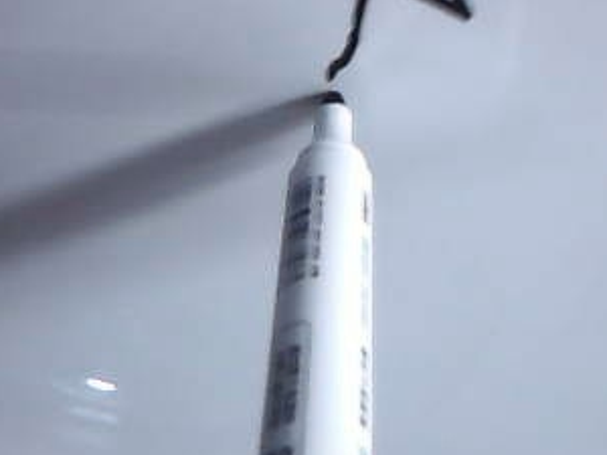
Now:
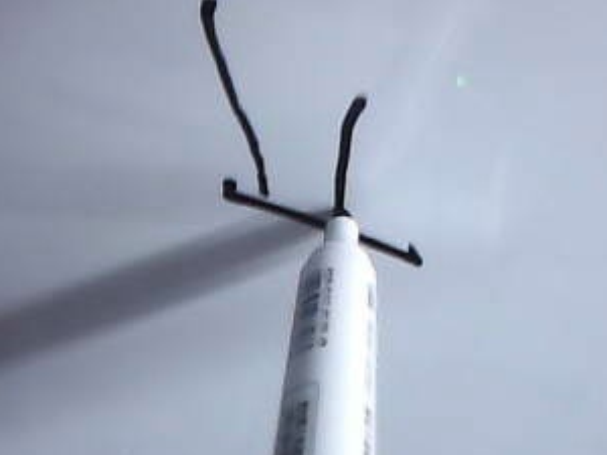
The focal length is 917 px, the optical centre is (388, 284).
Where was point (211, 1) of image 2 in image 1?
out of view
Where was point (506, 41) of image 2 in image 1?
out of view
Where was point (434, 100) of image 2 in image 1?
out of view
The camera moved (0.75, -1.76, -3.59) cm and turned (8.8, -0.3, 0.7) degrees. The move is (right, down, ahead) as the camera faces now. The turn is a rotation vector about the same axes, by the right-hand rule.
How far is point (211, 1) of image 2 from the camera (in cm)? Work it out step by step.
Same point in image 1: out of view, so can't triangulate
Depth ≈ 17.2 cm
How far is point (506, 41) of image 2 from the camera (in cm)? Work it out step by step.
Same point in image 1: out of view, so can't triangulate
Depth ≈ 17.0 cm
